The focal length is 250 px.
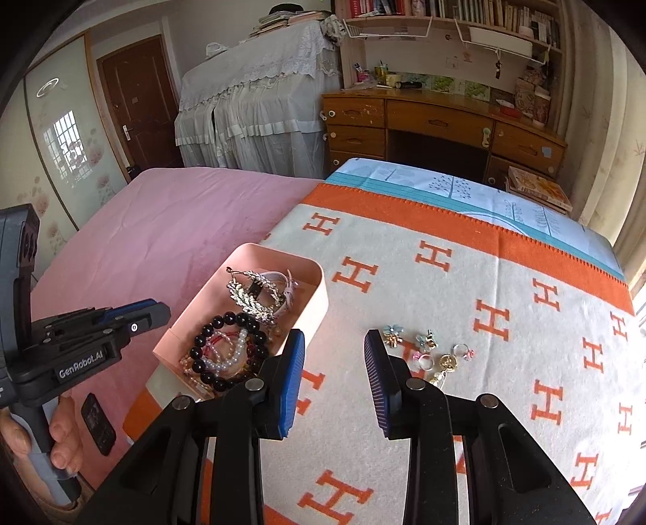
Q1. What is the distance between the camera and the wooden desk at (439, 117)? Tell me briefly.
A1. It's roughly 83.3 cm from the lens.

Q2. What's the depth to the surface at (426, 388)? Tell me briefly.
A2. Close to 7.6 cm.

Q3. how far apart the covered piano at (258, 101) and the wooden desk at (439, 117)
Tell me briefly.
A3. roughly 99.0 cm

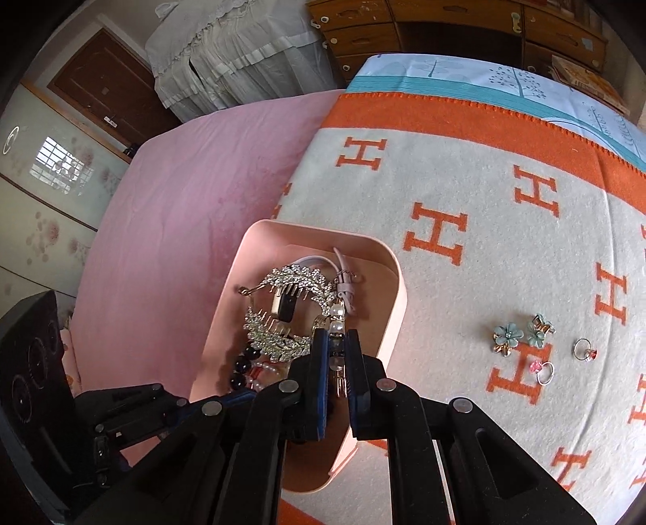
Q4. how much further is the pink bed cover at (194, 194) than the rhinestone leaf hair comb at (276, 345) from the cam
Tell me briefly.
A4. Looks like 40.6 cm.

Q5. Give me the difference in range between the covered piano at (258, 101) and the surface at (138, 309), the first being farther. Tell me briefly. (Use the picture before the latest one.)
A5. The covered piano at (258, 101) sits 96.9 cm further back.

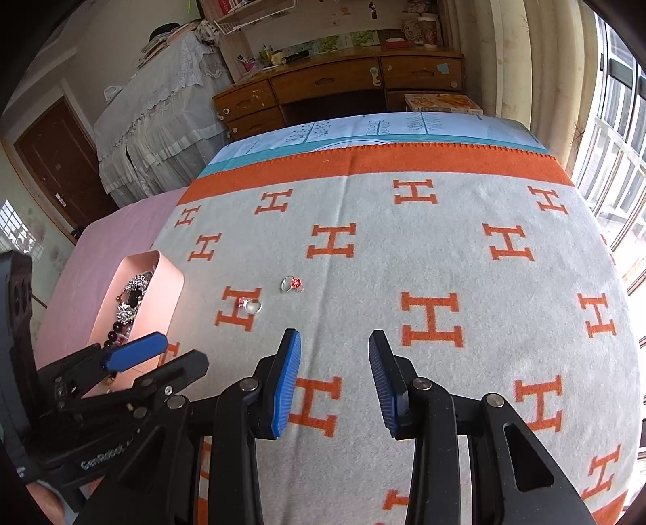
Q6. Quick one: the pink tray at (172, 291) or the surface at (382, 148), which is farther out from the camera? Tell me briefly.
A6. The surface at (382, 148), by depth.

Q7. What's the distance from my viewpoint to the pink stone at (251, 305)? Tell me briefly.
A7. Somewhere near 22.1 cm.

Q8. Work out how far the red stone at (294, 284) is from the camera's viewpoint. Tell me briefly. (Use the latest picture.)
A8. I'd say 21.3 cm.

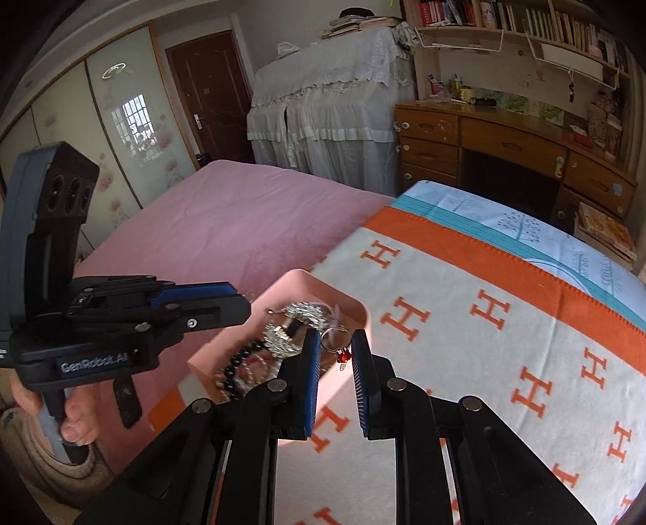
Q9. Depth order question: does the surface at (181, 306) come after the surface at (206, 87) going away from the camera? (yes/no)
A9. no

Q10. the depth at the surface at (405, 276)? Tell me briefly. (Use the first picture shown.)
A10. Roughly 29.0 cm.

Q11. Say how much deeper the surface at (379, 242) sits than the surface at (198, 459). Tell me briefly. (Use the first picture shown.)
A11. Around 28.6 cm deeper.

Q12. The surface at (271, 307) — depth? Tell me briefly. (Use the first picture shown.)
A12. Maybe 25.8 cm.

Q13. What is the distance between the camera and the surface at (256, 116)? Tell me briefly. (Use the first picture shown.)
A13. 118.2 cm, roughly.

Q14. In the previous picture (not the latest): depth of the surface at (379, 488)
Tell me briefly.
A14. I'd estimate 11.7 cm.

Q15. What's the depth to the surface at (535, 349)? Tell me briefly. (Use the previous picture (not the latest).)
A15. I'd estimate 13.6 cm.

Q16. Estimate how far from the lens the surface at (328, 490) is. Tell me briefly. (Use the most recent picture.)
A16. That's 16.0 cm.

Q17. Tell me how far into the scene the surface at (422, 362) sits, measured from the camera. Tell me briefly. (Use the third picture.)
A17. 15.9 cm, roughly.

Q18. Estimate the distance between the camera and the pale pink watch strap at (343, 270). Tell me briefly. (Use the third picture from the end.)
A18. 17.4 cm or so.

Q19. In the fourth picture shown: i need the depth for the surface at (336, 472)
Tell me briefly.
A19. 17.2 cm from the camera.

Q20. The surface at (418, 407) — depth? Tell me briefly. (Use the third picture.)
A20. About 7.1 cm.

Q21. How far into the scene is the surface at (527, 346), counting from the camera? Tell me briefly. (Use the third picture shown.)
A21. 14.0 cm from the camera.

